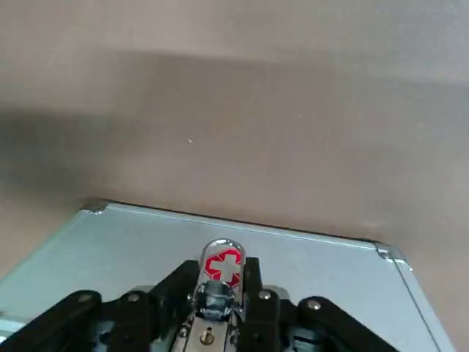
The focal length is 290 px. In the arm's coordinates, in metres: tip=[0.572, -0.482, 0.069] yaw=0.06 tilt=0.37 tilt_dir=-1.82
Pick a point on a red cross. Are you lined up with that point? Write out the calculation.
Red cross: pixel (221, 266)
Going straight down, the gripper lands at: (220, 272)
Gap right in the image ≈ -0.002 m
Gap up in the image ≈ -0.008 m, after correcting for the viewing angle (in raw pixels, the point is above the landing spot)
Image right, in the arm's axes = (cos(yaw), sin(yaw)) = (cos(0.06), sin(0.06)) = (0.998, 0.060)
Image up, in the arm's axes = (-sin(yaw), cos(yaw)) = (-0.060, 0.998)
Move = gap right × image right + gap up × image up = -0.002 × (0.998, 0.060) + (-0.008) × (-0.060, 0.998) = (-0.002, -0.008) m
New position = tip + move = (0.572, -0.482) + (-0.002, -0.008) = (0.570, -0.490) m
Distance to move = √((-0.002)² + (-0.008)²) = 0.008 m
Lined up (within 0.02 m)? 0.008 < 0.02, so yes
